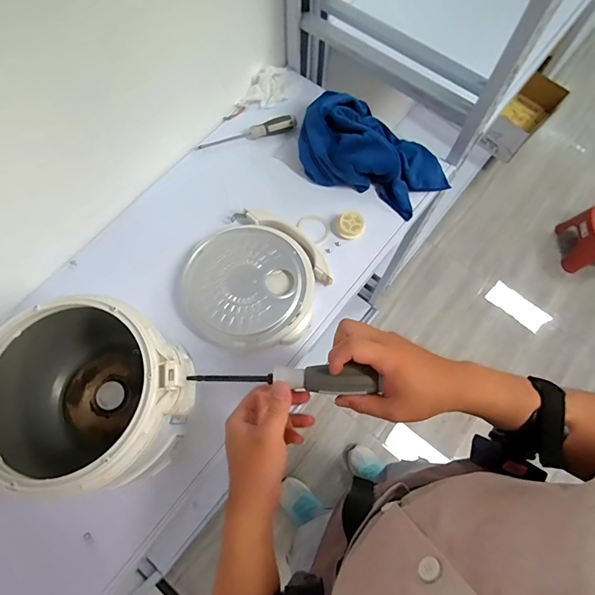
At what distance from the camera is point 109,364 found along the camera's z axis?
0.511 metres

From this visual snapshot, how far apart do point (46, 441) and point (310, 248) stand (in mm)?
437

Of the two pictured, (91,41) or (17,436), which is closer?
(17,436)

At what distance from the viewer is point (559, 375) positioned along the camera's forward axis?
1.691 metres

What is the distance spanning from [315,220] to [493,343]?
1.472 m

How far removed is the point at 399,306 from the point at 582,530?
155.9 centimetres

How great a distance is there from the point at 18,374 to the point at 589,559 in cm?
54.1

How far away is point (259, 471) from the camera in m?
0.354

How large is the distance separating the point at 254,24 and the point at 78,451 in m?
0.764

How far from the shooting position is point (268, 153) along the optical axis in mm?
731

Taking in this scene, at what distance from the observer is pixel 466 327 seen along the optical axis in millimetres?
1801

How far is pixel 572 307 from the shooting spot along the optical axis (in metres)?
1.717

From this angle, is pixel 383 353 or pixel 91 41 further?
pixel 91 41

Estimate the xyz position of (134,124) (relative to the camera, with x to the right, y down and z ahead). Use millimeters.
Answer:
(-324, -343, 772)

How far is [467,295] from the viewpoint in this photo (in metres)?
1.814

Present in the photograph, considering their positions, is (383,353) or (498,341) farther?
(498,341)

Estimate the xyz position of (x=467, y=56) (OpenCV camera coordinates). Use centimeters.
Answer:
(28.0, -39.5, 63.8)

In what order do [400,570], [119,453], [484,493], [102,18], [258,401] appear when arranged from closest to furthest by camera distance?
[400,570] < [484,493] < [119,453] < [258,401] < [102,18]

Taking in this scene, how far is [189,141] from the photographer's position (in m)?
0.828

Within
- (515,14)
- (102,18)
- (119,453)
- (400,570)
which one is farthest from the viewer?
(102,18)

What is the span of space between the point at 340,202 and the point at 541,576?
616mm

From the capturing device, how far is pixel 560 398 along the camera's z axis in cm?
37.5

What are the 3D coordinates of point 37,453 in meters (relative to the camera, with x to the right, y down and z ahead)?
(-0.288, 0.173, 0.432)
